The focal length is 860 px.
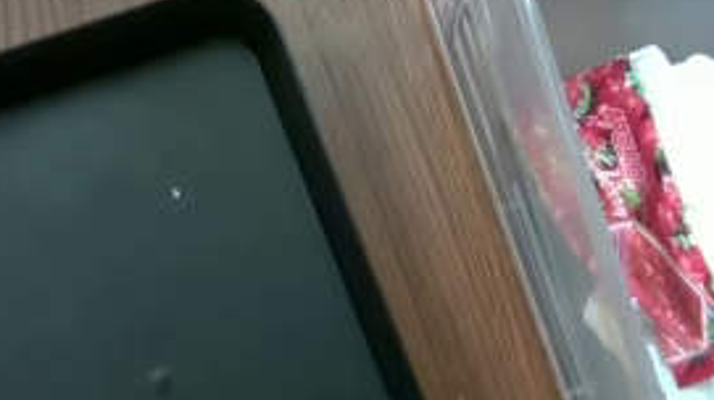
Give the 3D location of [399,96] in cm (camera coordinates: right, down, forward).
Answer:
(1.9, -4.6, 37.6)

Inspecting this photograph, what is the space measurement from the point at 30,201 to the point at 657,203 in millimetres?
257

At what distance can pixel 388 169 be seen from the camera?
374 millimetres

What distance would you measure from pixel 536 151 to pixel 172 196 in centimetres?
15.1

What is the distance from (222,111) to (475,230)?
120 mm

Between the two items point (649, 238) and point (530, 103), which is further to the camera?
point (649, 238)

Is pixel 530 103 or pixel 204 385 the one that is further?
pixel 204 385

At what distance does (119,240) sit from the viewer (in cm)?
36.2

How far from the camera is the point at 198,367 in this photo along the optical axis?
35.9 centimetres

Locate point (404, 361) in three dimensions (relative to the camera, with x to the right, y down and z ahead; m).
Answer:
(0.021, 0.067, 0.358)

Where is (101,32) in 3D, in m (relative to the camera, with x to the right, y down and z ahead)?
(-0.101, -0.067, 0.349)

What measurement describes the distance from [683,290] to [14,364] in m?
0.269

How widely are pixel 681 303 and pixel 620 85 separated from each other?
9.5 cm

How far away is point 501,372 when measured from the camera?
1.214 ft

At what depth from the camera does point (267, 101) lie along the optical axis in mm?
370

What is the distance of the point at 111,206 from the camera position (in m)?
0.362

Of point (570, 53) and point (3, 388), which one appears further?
point (570, 53)

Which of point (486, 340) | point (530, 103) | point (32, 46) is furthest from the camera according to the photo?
point (486, 340)

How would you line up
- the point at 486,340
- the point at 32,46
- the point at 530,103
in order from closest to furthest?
the point at 530,103, the point at 32,46, the point at 486,340

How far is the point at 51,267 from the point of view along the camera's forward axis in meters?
0.359

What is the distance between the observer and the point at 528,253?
375 millimetres

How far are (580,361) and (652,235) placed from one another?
6.7 centimetres

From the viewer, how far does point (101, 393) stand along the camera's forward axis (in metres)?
0.356
